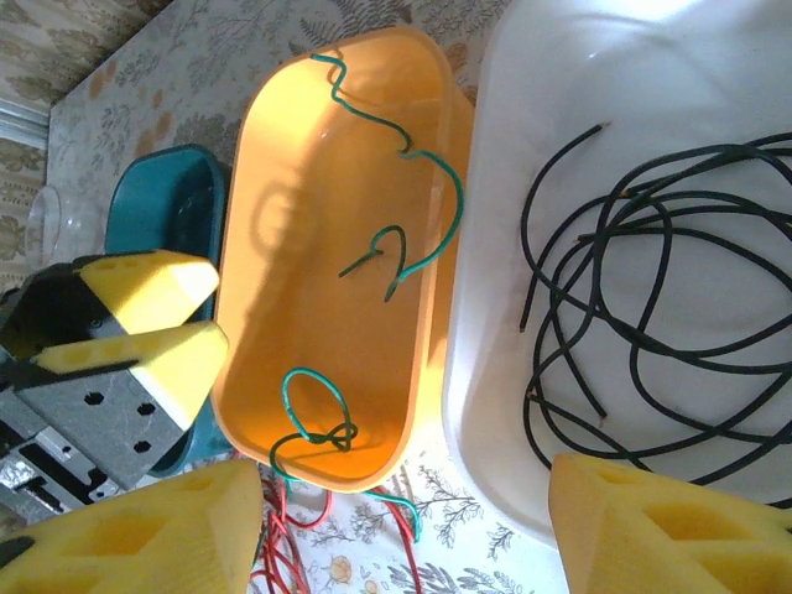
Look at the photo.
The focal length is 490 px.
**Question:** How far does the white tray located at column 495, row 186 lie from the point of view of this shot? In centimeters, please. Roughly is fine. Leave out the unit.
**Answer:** 23

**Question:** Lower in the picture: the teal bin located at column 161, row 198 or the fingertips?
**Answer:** the fingertips

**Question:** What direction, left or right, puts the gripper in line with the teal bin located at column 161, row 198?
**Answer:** left

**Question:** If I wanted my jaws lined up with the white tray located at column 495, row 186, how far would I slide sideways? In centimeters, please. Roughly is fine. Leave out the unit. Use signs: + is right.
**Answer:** 5

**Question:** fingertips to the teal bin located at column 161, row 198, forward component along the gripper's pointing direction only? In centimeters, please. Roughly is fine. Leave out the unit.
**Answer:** 37

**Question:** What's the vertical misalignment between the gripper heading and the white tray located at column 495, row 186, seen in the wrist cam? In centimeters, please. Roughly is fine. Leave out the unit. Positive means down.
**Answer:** -2

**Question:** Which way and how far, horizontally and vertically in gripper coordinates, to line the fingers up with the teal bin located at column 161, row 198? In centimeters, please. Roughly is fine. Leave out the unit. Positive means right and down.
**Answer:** (-21, 3)

